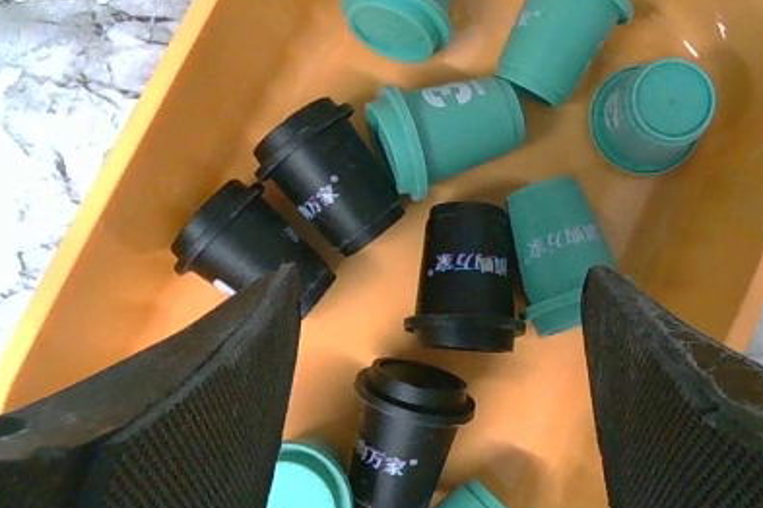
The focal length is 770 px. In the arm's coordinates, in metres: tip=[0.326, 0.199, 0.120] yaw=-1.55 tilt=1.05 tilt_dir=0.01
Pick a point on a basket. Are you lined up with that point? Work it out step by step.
Basket: at (760, 2)
Where the gripper would land if it went straight down: (433, 305)
Gap right in the image ≈ 0.096 m
Gap up in the image ≈ 0.086 m
Image right, in the arm's axes = (cos(yaw), sin(yaw)) = (cos(-1.55), sin(-1.55)) = (0.021, -1.000)
Image up, in the arm's axes = (-sin(yaw), cos(yaw)) = (1.000, 0.021)
Move = gap right × image right + gap up × image up = 0.096 × (0.021, -1.000) + 0.086 × (1.000, 0.021) = (0.088, -0.094) m
Target = tip + move = (0.326, 0.199) + (0.088, -0.094) = (0.414, 0.105) m
Distance to move = √(0.088² + (-0.094)²) = 0.129 m
Lined up (within 0.02 m)? 0.129 ≥ 0.02, so no
